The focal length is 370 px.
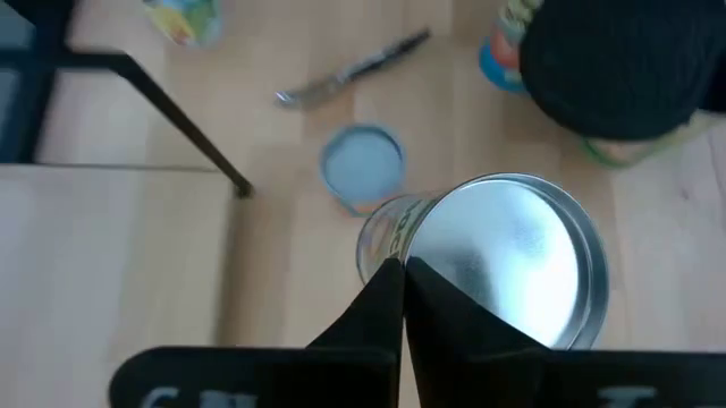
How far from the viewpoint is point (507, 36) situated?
0.302 meters

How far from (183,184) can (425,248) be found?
0.223 meters

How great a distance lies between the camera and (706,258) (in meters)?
0.311

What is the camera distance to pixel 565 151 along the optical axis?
33.5 cm

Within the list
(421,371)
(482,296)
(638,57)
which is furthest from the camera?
(638,57)

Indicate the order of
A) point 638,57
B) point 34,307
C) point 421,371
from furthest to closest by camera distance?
point 34,307 > point 638,57 > point 421,371

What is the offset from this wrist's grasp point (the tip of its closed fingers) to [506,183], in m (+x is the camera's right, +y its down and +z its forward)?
(0.040, -0.028, 0.021)

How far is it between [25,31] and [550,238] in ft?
1.602

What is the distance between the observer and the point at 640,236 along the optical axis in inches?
12.44

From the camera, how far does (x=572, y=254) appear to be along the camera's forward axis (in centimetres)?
13.5

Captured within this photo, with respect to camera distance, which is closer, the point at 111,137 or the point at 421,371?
the point at 421,371

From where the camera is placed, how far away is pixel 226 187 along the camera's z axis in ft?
0.911

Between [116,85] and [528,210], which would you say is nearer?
[528,210]

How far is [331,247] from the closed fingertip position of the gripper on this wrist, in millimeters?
208

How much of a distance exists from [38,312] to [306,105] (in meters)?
0.259

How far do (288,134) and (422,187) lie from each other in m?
0.132

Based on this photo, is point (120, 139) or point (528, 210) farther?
point (120, 139)

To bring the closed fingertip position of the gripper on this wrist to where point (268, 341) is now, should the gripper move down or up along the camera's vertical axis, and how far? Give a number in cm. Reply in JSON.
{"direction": "down", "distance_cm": 8.8}

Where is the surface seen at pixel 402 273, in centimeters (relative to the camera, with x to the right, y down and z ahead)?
(0.9, 1.7, 9.4)

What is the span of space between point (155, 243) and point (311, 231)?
11.8 centimetres

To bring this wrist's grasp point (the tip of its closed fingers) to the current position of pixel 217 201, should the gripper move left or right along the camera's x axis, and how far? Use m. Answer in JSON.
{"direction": "left", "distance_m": 0.122}

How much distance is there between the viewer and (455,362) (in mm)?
60

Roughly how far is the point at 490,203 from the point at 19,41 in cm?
46.5

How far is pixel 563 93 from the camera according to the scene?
8.65 inches

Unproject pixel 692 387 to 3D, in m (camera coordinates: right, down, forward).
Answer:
(0.032, 0.018, 0.036)

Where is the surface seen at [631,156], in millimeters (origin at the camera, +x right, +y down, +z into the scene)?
(223, -43, 306)

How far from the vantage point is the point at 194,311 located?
0.256m
